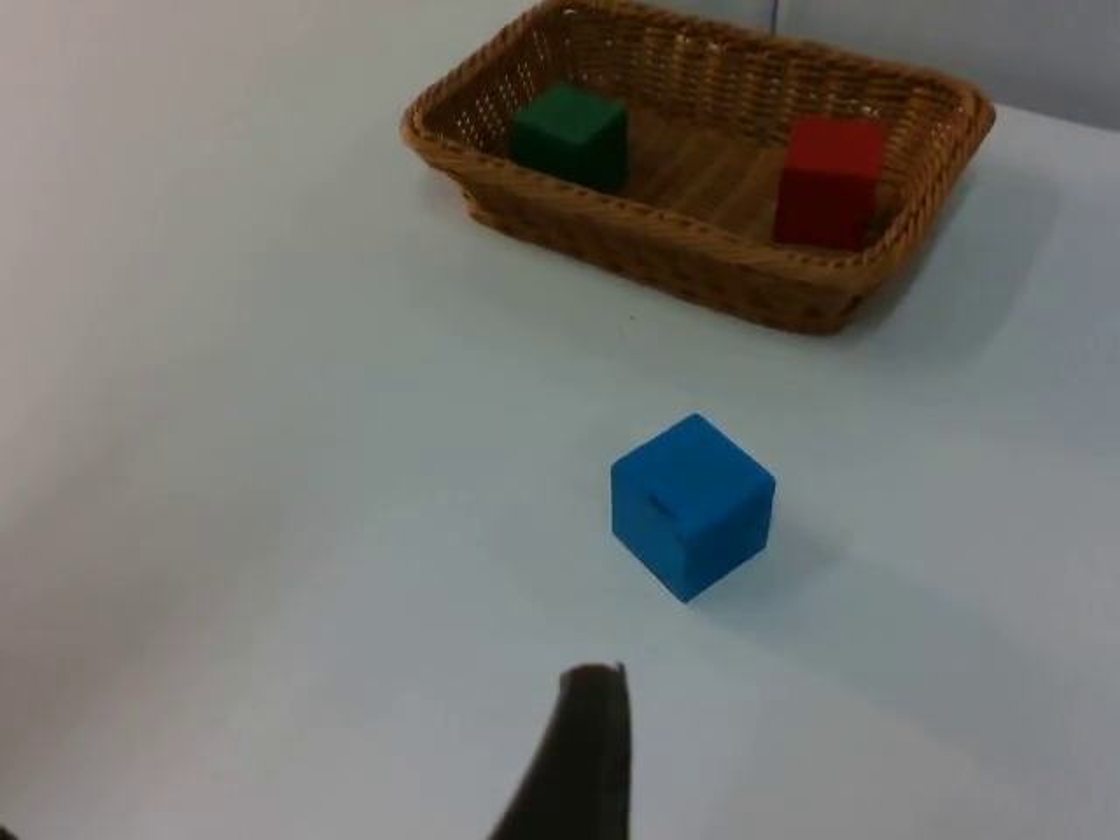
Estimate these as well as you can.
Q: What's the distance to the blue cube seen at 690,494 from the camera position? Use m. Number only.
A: 0.435
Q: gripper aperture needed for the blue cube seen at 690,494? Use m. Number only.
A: 0.068
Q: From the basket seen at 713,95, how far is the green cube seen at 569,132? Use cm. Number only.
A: 12.5
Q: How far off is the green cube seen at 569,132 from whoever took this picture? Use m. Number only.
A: 0.592
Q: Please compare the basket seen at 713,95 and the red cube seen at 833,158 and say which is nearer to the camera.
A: red cube
